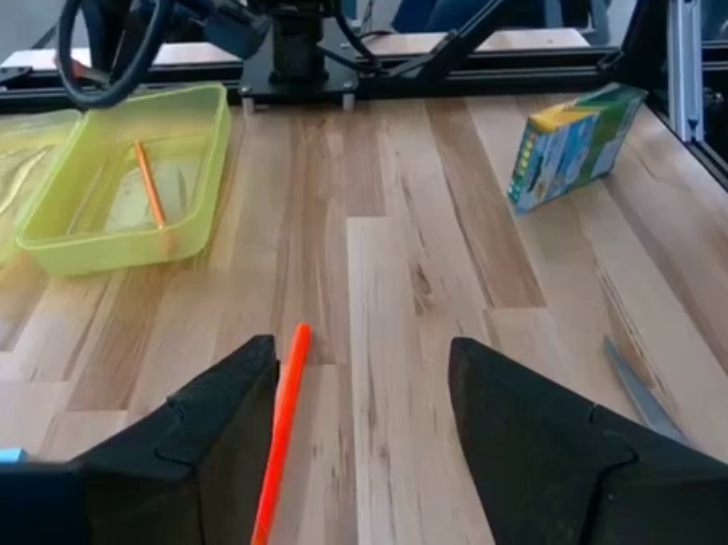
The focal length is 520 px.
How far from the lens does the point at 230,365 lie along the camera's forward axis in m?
0.087

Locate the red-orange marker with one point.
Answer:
(281,432)

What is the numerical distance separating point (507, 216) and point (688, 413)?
0.188 meters

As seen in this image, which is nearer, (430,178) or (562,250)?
(562,250)

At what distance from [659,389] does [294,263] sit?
9.70 inches

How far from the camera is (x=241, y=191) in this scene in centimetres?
45.4

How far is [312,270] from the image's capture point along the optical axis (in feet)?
1.255

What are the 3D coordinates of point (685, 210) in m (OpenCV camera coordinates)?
(0.256, -0.050, 0.436)

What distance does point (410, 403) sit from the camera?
30.5 cm

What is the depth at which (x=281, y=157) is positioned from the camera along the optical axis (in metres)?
0.493

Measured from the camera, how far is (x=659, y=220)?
0.426 m

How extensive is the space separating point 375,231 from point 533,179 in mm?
127

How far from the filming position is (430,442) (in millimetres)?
288

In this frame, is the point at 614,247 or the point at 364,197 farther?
the point at 364,197

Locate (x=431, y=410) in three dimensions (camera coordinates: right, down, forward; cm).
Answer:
(3.8, 7.9, 30.3)

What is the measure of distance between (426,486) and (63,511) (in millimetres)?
261

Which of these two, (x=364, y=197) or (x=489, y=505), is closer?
(x=489, y=505)

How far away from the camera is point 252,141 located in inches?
20.18
